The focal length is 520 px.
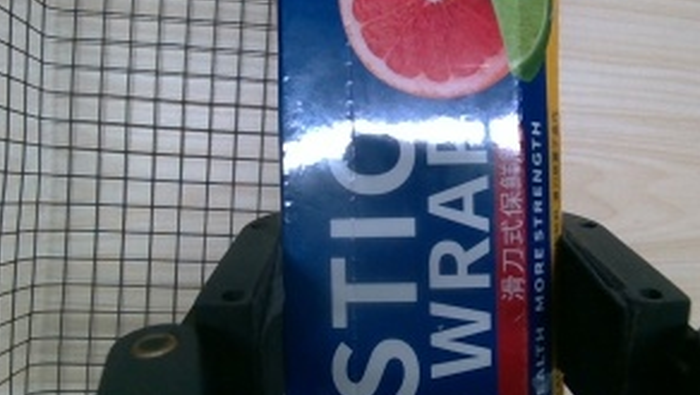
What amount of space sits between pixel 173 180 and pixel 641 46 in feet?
0.836

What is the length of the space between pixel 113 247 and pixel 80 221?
2.0 cm

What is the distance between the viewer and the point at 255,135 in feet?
0.856

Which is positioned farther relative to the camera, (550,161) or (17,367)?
(17,367)

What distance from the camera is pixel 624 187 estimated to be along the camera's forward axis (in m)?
0.278

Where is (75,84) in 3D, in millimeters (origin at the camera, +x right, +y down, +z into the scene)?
(-130, -53, 253)

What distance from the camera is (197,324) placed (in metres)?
0.072

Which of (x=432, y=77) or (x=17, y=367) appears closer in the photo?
(x=432, y=77)

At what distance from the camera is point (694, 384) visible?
2.50 inches

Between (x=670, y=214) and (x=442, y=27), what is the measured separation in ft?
0.841

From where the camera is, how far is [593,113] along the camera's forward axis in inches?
10.85

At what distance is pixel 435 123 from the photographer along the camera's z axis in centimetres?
8.4

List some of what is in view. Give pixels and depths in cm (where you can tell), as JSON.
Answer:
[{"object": "plastic food wrap box", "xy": [418, 228], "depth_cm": 8.3}, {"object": "black wire basket", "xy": [101, 111]}]

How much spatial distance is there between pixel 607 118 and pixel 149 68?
23.7 cm

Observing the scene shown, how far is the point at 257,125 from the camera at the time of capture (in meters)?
0.261

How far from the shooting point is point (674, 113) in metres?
0.280

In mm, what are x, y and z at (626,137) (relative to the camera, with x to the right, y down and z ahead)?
(150, -33, 277)

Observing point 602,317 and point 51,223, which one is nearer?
point 602,317
